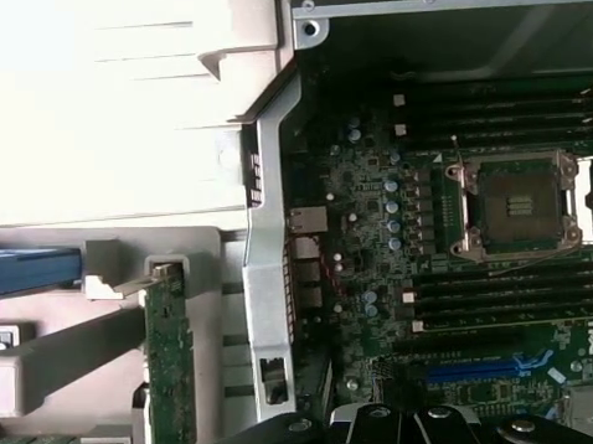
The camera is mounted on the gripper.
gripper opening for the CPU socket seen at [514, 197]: 8 cm.
